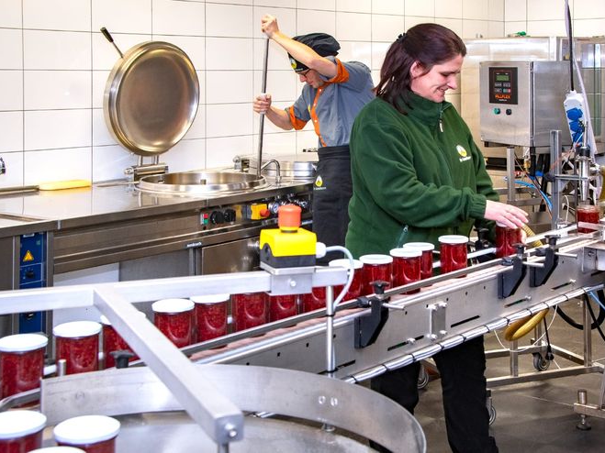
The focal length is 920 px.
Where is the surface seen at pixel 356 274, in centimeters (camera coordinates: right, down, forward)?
(13, 12, 226)

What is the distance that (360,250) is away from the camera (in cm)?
284

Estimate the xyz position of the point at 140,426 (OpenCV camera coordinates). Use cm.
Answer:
(-27, 34, 155)

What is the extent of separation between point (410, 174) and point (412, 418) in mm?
1373

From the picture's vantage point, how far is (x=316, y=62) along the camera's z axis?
4.01 meters

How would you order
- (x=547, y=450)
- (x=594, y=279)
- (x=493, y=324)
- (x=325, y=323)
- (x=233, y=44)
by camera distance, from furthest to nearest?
(x=233, y=44), (x=547, y=450), (x=594, y=279), (x=493, y=324), (x=325, y=323)

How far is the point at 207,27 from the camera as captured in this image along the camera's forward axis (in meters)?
4.79

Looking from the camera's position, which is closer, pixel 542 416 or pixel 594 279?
pixel 594 279

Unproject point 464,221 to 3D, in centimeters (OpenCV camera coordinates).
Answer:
(52, -2, 296)

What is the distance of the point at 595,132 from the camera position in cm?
624

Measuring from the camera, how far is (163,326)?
1846 millimetres

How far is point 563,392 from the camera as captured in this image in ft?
13.9

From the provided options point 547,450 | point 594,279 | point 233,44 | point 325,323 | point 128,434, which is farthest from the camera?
point 233,44

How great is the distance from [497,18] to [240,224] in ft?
11.5

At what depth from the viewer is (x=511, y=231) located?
112 inches

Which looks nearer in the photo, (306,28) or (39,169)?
(39,169)

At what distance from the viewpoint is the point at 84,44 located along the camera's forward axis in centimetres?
423

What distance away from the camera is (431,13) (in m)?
6.27

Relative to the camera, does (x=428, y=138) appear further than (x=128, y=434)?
Yes

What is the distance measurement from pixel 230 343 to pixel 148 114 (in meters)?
2.67

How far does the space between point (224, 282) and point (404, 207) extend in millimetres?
1286

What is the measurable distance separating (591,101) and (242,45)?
256cm

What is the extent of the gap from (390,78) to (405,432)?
1.64 meters
